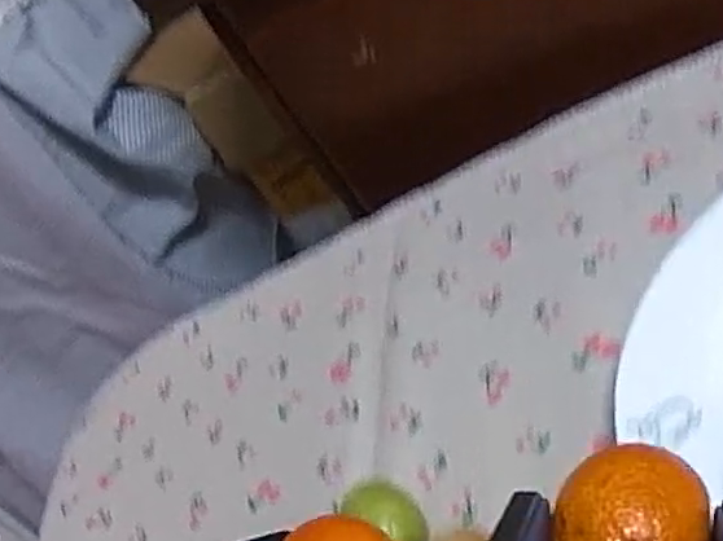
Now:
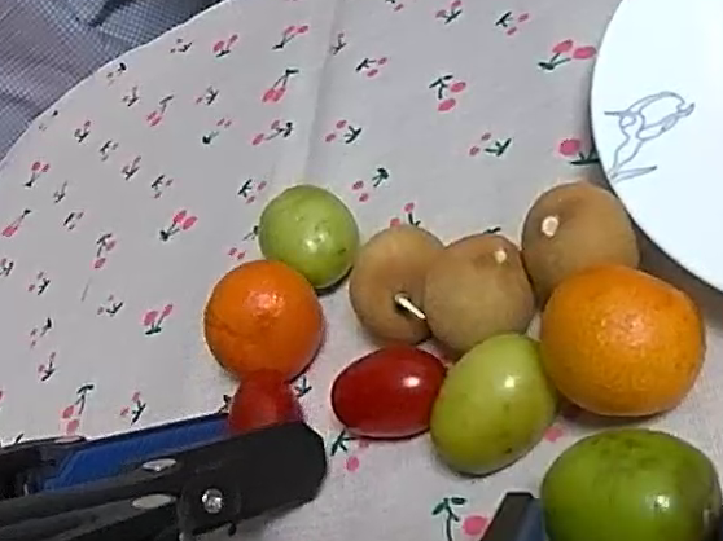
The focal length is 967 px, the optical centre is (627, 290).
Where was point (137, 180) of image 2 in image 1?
[221, 445]
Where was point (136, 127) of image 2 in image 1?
[215, 390]
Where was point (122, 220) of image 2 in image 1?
[211, 484]
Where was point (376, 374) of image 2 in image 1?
out of view
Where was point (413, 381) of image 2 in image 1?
out of view
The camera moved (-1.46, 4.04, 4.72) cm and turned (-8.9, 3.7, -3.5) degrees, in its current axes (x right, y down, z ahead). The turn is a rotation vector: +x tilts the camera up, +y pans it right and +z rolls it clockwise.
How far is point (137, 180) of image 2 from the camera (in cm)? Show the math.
Same point in image 1: (221, 445)
Lens distortion: too large to triangulate
Depth by eye ~ 35.6 cm
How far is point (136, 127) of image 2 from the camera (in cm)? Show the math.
Same point in image 1: (215, 390)
Lens distortion: too large to triangulate
Depth by eye ~ 38.5 cm
